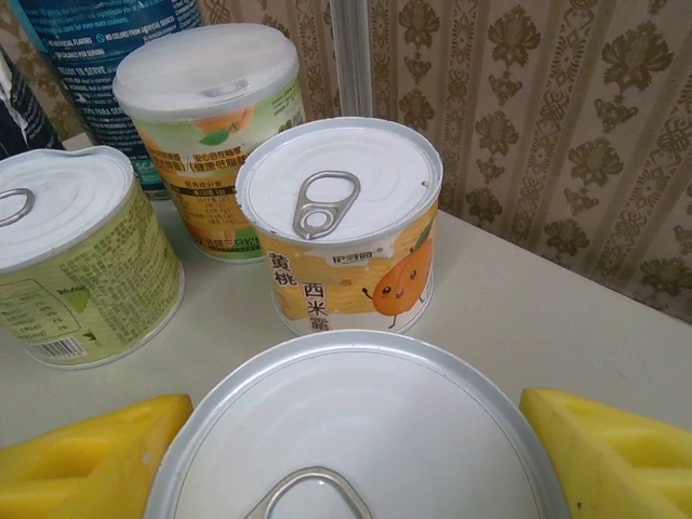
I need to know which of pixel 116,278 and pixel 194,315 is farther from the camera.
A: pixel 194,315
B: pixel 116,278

A: pixel 194,315

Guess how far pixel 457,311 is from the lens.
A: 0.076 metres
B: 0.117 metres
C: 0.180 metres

C: 0.180 metres

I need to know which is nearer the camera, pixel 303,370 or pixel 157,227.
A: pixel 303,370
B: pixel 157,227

A: pixel 303,370

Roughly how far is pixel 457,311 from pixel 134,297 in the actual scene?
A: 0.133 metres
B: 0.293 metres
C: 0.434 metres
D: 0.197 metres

A: 0.133 metres

